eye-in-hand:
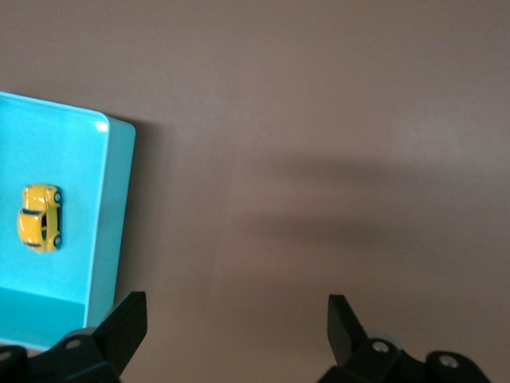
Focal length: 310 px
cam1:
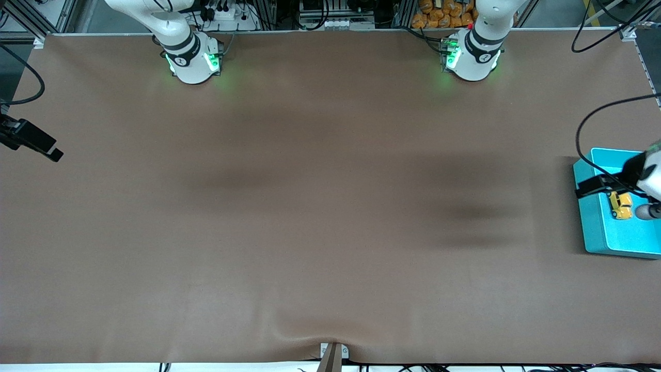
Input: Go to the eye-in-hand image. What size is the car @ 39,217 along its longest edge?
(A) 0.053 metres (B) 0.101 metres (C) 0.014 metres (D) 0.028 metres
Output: B
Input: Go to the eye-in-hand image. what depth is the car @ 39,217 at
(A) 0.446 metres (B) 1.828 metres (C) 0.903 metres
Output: A
